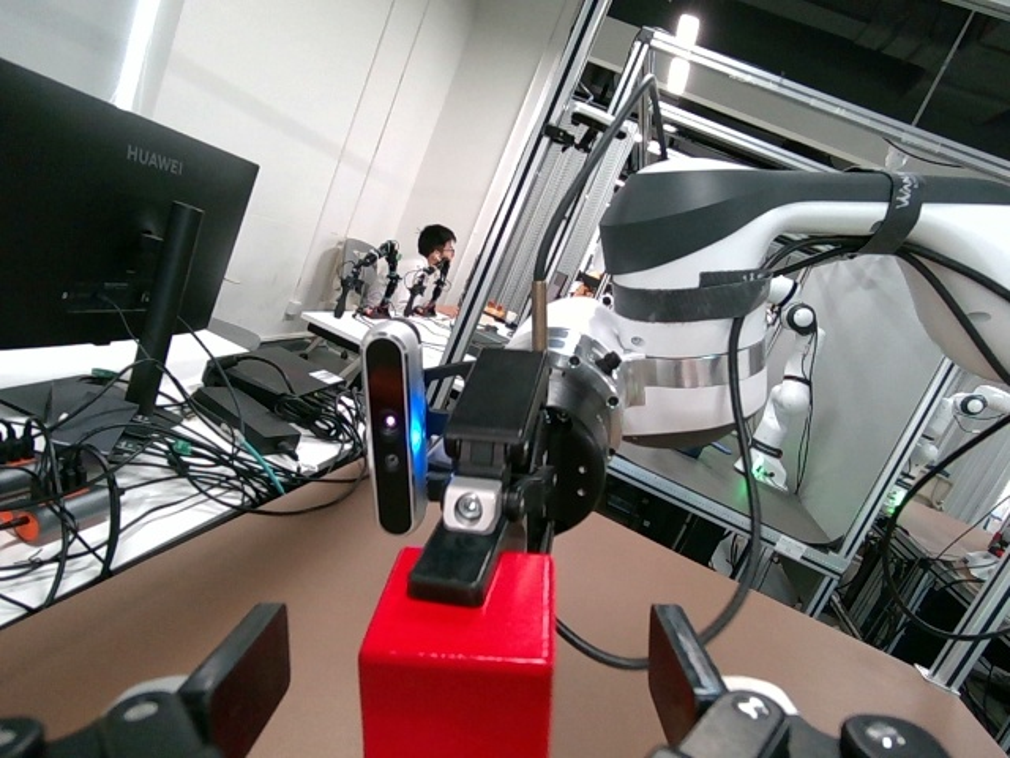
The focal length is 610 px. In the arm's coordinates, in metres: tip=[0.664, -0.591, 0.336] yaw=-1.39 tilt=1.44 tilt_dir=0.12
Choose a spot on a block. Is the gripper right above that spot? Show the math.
Block: at (458, 671)
Where the gripper would land: (444, 679)
Gap right in the picture ≈ 0.003 m
Gap up in the picture ≈ 0.001 m
Picture right, in the arm's axes = (cos(yaw), sin(yaw)) = (cos(-1.39), sin(-1.39)) = (0.180, -0.984)
Picture up, in the arm's axes = (-sin(yaw), cos(yaw)) = (0.984, 0.180)
Move = gap right * picture right + gap up * picture up = 0.003 * (0.180, -0.984) + 0.001 * (0.984, 0.180) = (0.002, -0.003) m
Goal = tip + move = (0.664, -0.591) + (0.002, -0.003) = (0.666, -0.594) m
Length of the move = sqrt(0.002^2 + (-0.003)^2) = 0.004 m
Lined up (within 0.02 m)? 0.004 < 0.02, so yes
